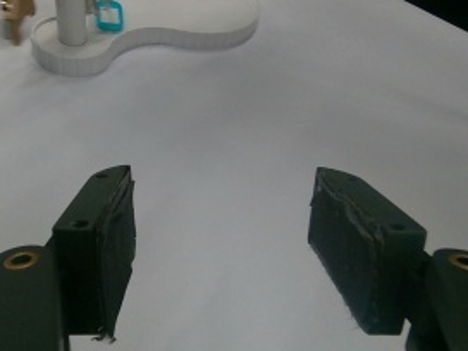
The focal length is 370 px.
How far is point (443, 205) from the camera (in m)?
0.283
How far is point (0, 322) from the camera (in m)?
0.060
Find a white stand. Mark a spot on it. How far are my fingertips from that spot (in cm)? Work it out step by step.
Where the fingertips would meet: pixel (216, 185), depth ≈ 10.8 cm
White stand: pixel (184, 21), depth ≈ 33.0 cm
Ahead = object depth - fingertip depth = 33.0 - 10.8 = 22.2 cm
Right of the fingertips ≈ -1.8 cm
Down from the fingertips ≈ -15.5 cm
Total distance = √(ahead² + right² + down²) = √(22.2² + (-1.8)² + (-15.5)²) = 27.1 cm
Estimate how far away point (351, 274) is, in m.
0.088
